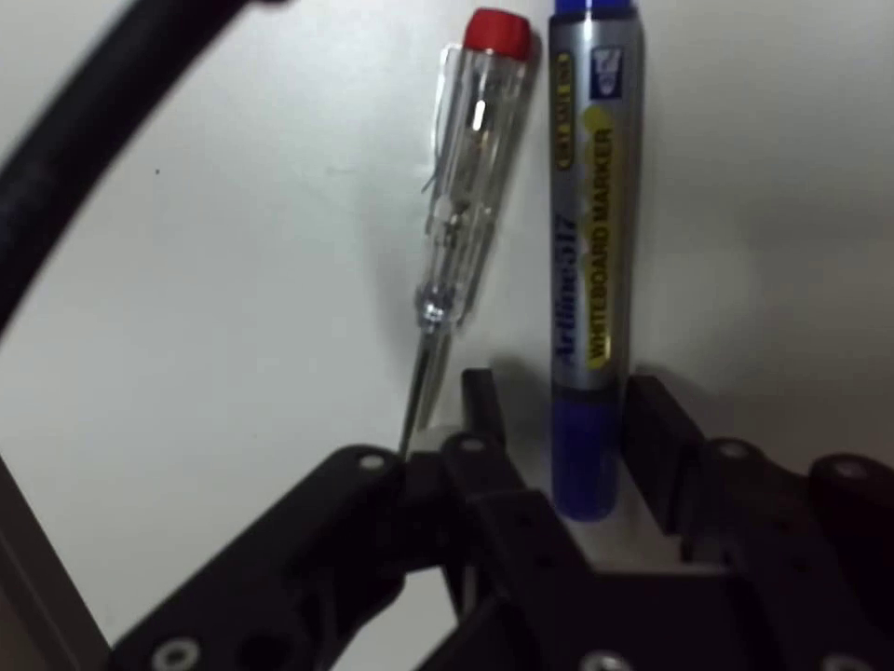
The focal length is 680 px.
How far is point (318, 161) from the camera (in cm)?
18.1
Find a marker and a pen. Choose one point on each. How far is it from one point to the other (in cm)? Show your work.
Marker: at (595, 234), depth ~ 15.3 cm
Pen: at (468, 177), depth ~ 16.9 cm
Offset across the image ~ 3.2 cm
Depth offset = 16.9 - 15.3 = 1.6 cm
Distance = sqrt(offset across the image**2 + depth offset**2) = sqrt(3.2**2 + 1.6**2) = 3.6 cm
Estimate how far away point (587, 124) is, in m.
0.145
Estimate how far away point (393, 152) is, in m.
0.177
